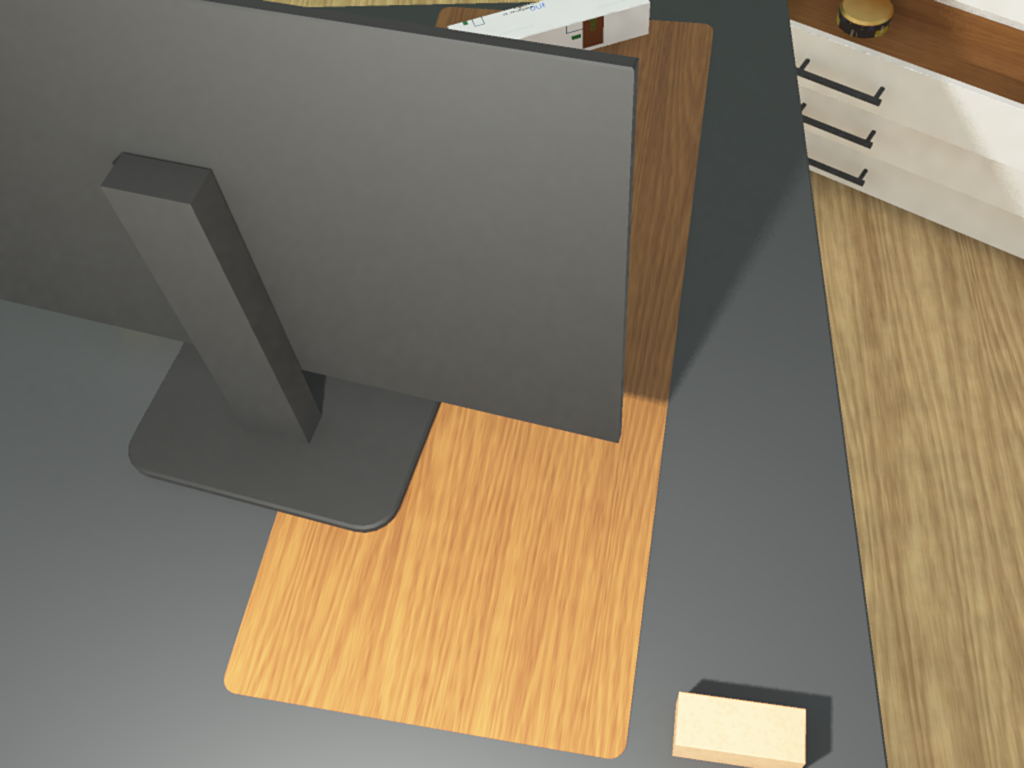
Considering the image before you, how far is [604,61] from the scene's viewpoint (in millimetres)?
422

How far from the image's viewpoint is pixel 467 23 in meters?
0.975

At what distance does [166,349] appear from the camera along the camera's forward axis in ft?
2.784

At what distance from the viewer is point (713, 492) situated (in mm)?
749

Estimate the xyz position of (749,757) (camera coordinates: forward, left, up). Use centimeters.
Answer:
(62.8, -14.4, -22.6)

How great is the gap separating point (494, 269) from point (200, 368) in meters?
0.355

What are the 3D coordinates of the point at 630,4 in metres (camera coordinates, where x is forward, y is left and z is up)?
(0.973, -0.111, 0.356)

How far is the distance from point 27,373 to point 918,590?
118.8 centimetres

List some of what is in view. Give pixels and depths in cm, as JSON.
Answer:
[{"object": "box", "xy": [739, 732], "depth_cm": 63.0}]

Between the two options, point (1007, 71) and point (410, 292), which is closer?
point (410, 292)

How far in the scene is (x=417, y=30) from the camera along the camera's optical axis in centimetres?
44.0

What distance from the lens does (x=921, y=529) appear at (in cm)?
151.0

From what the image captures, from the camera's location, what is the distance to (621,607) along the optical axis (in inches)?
27.88

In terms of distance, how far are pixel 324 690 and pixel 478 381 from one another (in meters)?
0.231

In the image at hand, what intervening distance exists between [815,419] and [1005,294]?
44.18 inches

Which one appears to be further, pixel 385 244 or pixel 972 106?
pixel 972 106

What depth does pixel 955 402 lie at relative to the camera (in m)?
1.615

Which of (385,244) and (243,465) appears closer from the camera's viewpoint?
(385,244)
